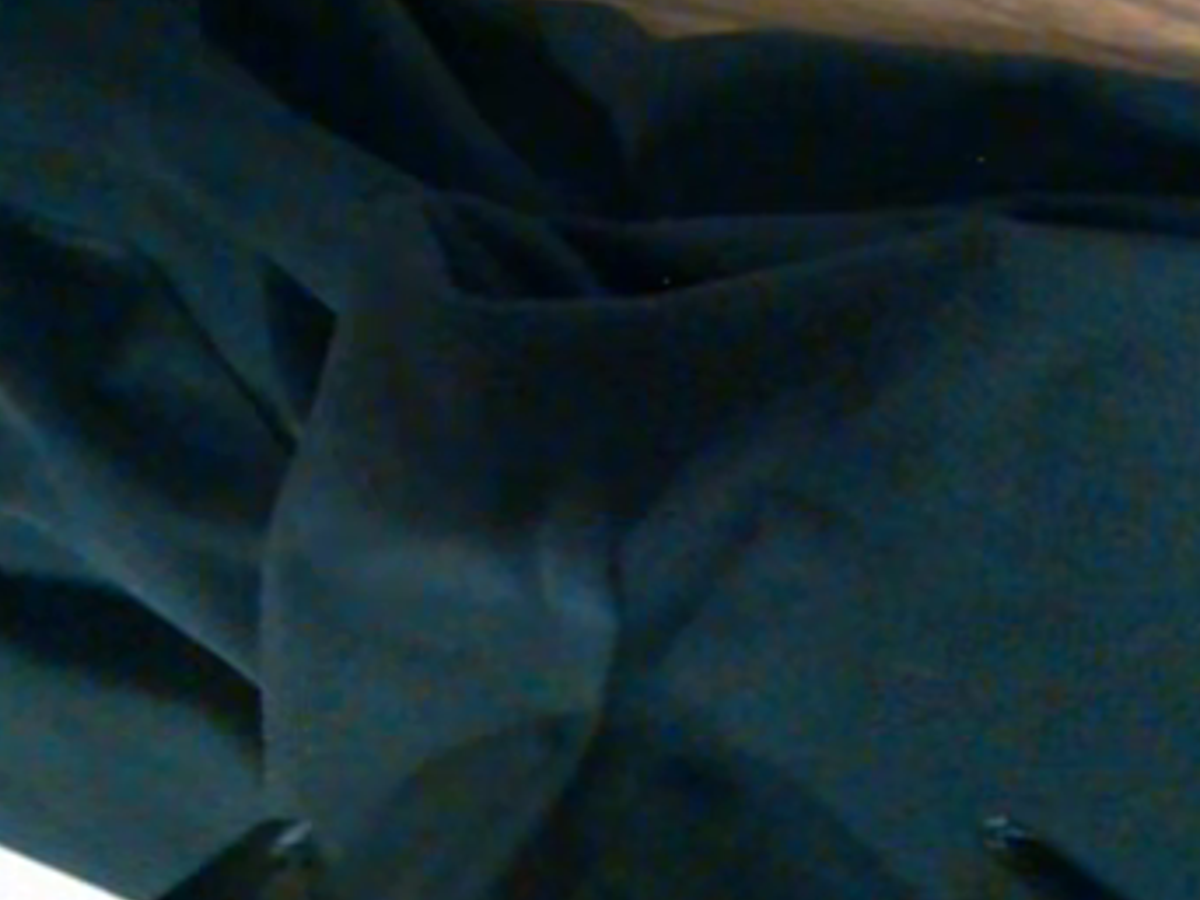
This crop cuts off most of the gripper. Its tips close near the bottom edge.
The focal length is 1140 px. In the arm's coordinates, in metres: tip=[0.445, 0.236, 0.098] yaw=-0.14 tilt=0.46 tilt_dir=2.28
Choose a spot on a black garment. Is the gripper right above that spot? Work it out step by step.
Black garment: at (634, 467)
Spot straight below the gripper: (830, 627)
Error right in the image ≈ -0.027 m
Error up in the image ≈ 0.025 m
Image right, in the arm's axes = (cos(yaw), sin(yaw)) = (cos(-0.14), sin(-0.14)) = (0.990, -0.140)
Image up, in the arm's axes = (-sin(yaw), cos(yaw)) = (0.140, 0.990)
Move = error right * image right + error up * image up = -0.027 * (0.990, -0.140) + 0.025 * (0.140, 0.990) = (-0.023, 0.029) m
Goal = tip + move = (0.445, 0.236) + (-0.023, 0.029) = (0.422, 0.265) m
Distance to move = sqrt((-0.023)^2 + 0.029^2) = 0.037 m
Lined up (within 0.02 m)? 0.037 >= 0.02, so no
